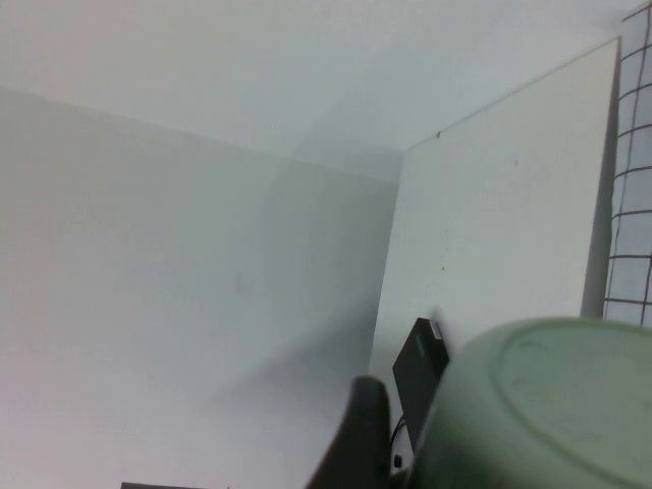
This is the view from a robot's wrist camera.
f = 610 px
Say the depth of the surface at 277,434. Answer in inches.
~46.3 inches
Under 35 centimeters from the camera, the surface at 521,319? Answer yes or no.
No
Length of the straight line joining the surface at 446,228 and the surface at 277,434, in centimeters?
~52.0 centimeters
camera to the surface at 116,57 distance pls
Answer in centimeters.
~90.0 centimeters
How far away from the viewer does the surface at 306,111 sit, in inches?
~39.8 inches
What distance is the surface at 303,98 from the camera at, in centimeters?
~95.8 centimeters
